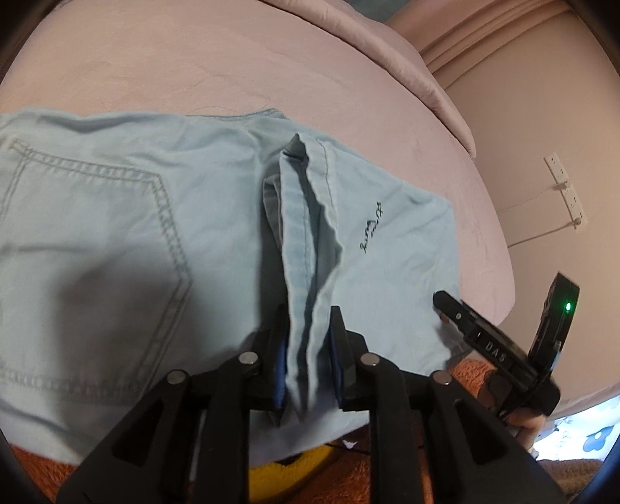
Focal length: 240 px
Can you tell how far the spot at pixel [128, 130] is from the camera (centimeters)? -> Somewhere near 8.2 centimeters.
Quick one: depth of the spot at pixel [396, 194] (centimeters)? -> I'd estimate 16.9 centimeters.
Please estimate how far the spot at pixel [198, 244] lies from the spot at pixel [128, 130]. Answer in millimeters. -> It's about 74 millimeters.
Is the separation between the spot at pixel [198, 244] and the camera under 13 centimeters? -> Yes
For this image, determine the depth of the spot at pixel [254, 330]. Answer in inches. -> Roughly 3.9 inches from the viewpoint.
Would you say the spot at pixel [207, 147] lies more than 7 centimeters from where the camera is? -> Yes
